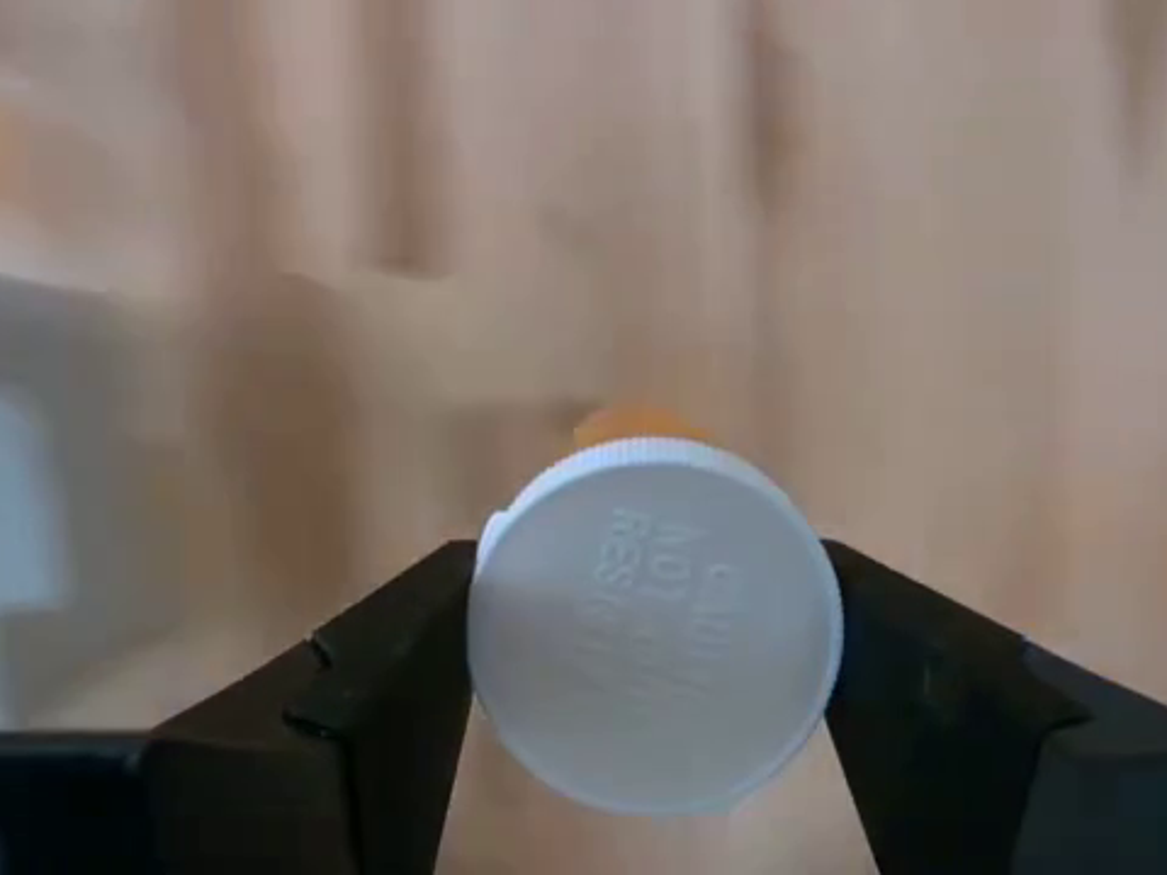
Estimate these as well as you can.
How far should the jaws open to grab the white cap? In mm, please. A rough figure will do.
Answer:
Approximately 43 millimetres.
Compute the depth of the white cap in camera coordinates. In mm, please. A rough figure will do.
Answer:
Approximately 90 millimetres.
